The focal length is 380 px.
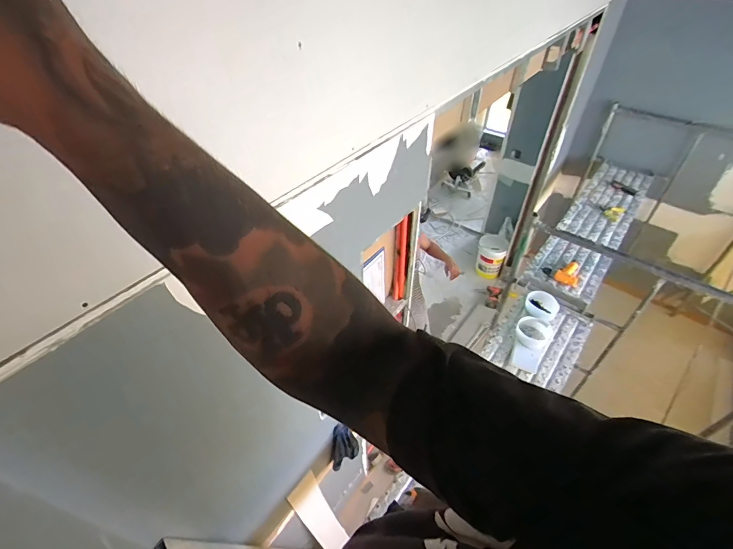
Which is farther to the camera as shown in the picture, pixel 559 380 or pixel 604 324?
pixel 604 324

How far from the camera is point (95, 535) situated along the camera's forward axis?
725mm

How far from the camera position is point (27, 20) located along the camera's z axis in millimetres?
130

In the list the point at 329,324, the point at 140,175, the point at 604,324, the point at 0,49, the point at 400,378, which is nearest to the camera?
the point at 0,49

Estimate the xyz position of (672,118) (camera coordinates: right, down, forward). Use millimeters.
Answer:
(1612, -822, 2007)

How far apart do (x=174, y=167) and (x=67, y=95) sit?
0.137ft

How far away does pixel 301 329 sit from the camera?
224 mm

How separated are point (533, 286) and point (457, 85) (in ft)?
3.962

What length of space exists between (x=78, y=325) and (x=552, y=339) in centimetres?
185.8

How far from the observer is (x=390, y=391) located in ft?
0.844

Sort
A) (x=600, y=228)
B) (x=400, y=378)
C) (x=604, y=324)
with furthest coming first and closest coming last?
(x=600, y=228) → (x=604, y=324) → (x=400, y=378)

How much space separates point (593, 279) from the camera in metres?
2.124

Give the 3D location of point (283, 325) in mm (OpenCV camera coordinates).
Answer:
(-47, 29, 219)

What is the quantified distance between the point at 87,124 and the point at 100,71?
2.4 cm

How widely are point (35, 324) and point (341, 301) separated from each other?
0.568 meters

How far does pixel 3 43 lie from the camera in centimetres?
12.7

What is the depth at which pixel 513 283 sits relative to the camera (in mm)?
2155

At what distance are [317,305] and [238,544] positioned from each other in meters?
1.426

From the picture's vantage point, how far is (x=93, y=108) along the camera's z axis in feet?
0.475

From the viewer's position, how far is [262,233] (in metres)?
0.208

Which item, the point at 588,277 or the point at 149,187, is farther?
the point at 588,277

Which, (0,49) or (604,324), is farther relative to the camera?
(604,324)

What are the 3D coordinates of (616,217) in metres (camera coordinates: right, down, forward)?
(1.581, -0.362, 2.413)
